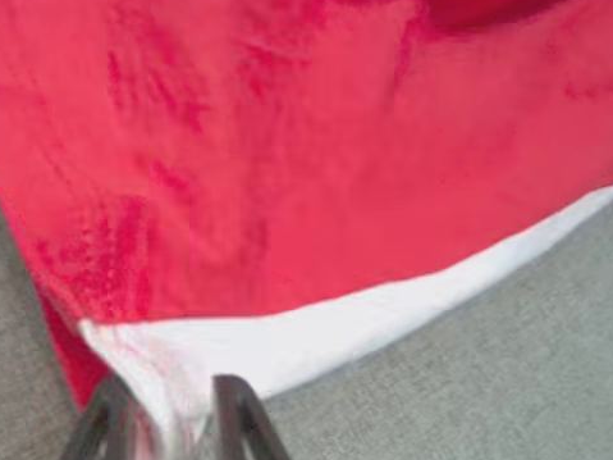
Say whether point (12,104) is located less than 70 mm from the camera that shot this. No.
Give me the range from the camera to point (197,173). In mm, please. 157 mm.
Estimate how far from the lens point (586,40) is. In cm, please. 23.7 cm.
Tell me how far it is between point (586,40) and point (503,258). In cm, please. 8.8 cm.
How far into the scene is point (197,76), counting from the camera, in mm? 167 mm.
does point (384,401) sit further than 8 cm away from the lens Yes.
